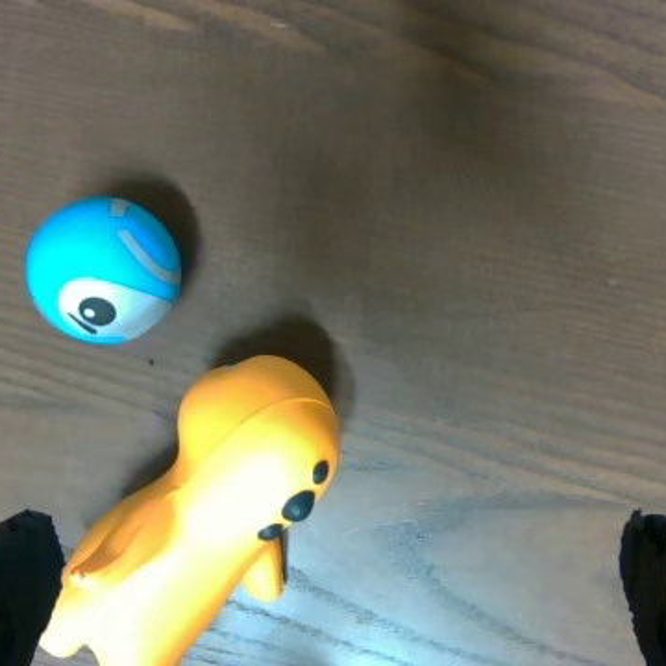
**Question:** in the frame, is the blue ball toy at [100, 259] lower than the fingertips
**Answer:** Nope

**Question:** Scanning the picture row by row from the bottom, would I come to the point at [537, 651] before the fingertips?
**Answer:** Yep

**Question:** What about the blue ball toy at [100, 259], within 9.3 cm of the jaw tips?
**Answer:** Nope

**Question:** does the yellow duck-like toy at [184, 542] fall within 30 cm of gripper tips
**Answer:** Yep

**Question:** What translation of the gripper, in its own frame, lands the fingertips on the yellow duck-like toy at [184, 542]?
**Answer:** Left 5.2 cm, then down 8.6 cm, then forward 8.5 cm

